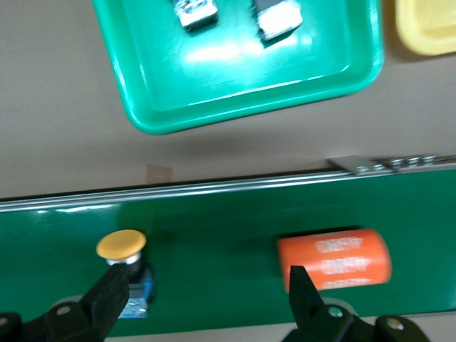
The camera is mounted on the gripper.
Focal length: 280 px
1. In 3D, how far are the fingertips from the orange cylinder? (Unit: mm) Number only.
130
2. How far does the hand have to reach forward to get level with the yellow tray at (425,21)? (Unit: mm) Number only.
125
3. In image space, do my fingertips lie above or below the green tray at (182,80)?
below
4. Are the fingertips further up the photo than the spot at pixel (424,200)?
no
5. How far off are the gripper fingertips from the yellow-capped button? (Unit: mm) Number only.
101
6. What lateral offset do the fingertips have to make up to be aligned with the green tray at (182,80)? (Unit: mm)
left: 37
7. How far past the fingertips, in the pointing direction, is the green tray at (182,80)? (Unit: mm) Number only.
140
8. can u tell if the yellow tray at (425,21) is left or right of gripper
right
